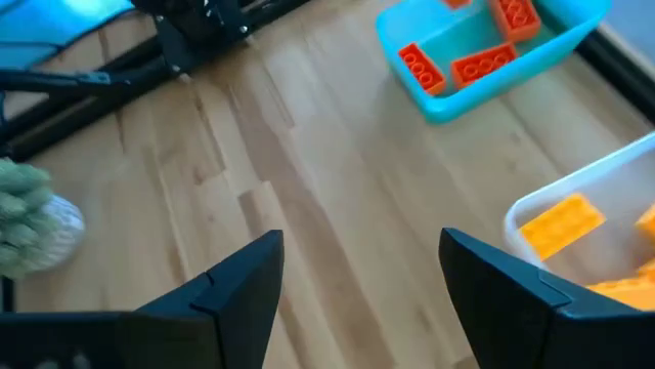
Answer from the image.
[request] quick q: pixel <377, 132> farther from cam than pixel <364, 296>? Yes or no?
[reply] yes
[request] Tell me the distance from the viewpoint to pixel <60, 126>.
[reply] around 479 millimeters
[request] Measure how far pixel <118, 95> and pixel <391, 239> are from each other.
[reply] around 421 millimeters
[request] Would you say pixel <118, 95> is behind pixel <622, 148>, depth-wise, from the camera's view? Yes or no?
[reply] yes
